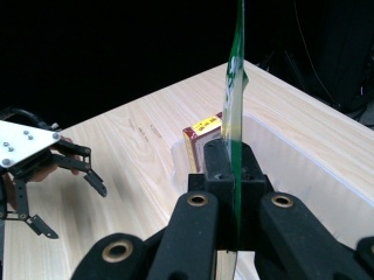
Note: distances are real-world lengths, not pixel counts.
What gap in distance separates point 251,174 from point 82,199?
410 millimetres

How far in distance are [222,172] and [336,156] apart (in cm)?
39.1

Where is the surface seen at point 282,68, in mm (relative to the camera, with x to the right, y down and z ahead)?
(558, -421, 1457)

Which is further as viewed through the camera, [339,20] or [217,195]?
[339,20]

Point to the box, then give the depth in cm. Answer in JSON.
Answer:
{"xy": [200, 137], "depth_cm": 30.7}

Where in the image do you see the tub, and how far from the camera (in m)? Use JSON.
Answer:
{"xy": [313, 175], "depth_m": 0.298}

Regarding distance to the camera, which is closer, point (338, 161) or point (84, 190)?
point (338, 161)

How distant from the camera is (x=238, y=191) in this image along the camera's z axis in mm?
72

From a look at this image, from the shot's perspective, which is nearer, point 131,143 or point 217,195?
point 217,195

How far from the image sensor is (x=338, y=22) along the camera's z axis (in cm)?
116.1

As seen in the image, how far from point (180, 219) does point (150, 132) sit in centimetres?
46.8

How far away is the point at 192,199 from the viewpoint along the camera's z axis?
0.233 feet

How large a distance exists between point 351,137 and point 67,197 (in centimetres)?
49.5

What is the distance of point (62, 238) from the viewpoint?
15.04 inches

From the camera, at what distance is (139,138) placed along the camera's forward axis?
1.690ft

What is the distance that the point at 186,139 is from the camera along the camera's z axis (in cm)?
31.5

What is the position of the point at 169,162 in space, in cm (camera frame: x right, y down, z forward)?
(-3.2, 4.0, 45.3)

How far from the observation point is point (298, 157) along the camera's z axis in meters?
0.31

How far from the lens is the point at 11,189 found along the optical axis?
1.045 ft

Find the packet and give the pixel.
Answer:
(235, 110)
